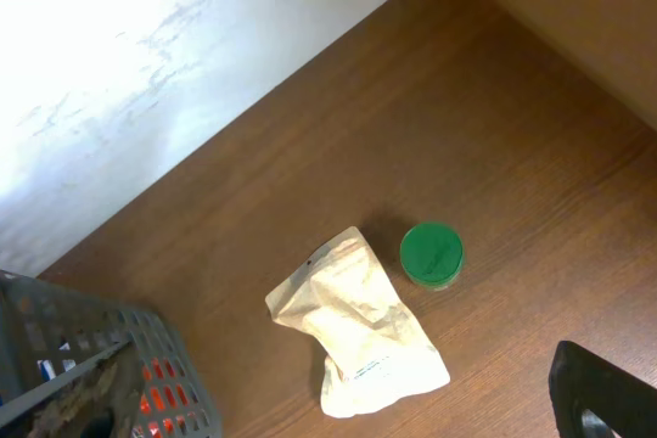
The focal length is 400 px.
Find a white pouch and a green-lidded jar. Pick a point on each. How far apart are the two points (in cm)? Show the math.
White pouch: at (335, 299), depth ≈ 47.1 cm
Green-lidded jar: at (432, 247), depth ≈ 41.5 cm
Gap across the image ≈ 12.4 cm
Depth gap = 47.1 − 41.5 = 5.6 cm
Total distance = √(gap across the image² + depth gap²) = √(12.4² + 5.6²) = 13.6 cm
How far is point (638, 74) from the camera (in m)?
0.458
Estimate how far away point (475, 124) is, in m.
0.532
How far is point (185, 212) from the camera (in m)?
0.598
